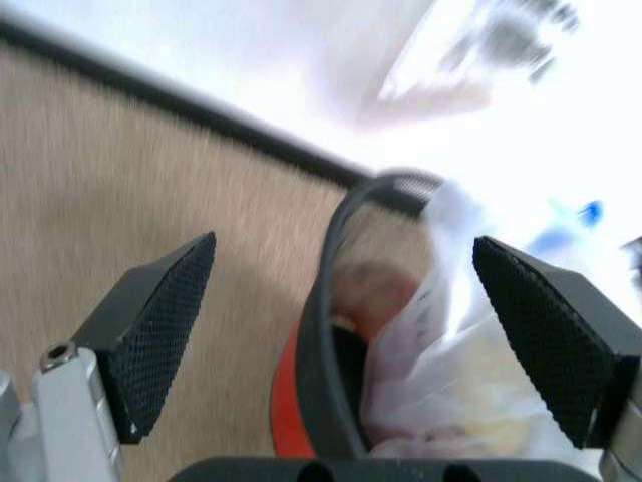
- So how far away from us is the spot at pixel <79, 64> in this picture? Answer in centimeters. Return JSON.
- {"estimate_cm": 42.8}
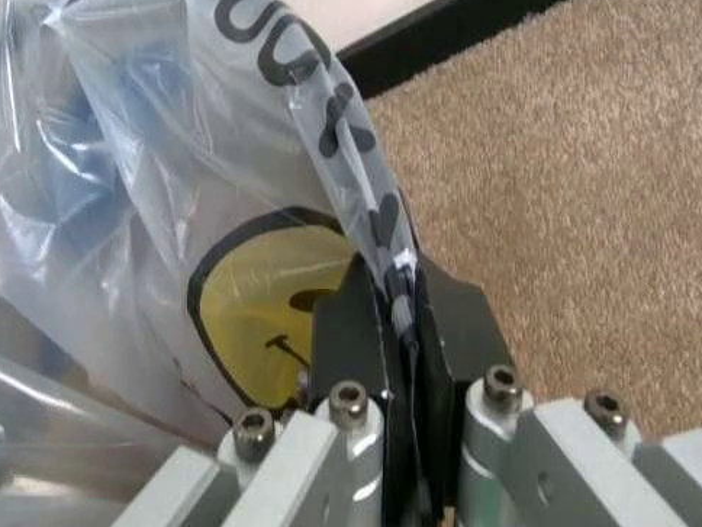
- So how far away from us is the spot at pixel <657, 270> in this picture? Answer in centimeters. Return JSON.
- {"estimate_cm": 33.0}
